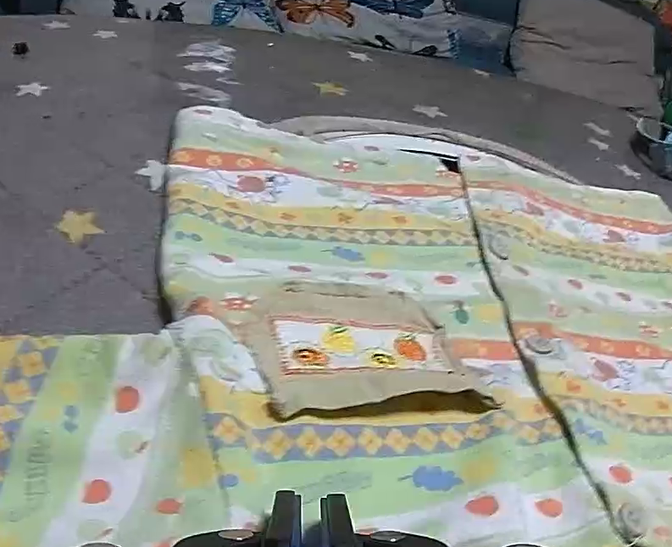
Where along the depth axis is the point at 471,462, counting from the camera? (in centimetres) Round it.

About 19 cm from the camera.

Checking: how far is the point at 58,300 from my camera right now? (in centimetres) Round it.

It's about 22 cm away.

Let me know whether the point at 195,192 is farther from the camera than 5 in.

yes

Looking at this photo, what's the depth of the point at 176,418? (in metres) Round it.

I'd estimate 0.18 m.

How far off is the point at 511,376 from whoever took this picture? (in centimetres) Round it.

It's 24 cm away.

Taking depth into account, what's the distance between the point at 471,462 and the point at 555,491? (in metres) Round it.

~0.03 m

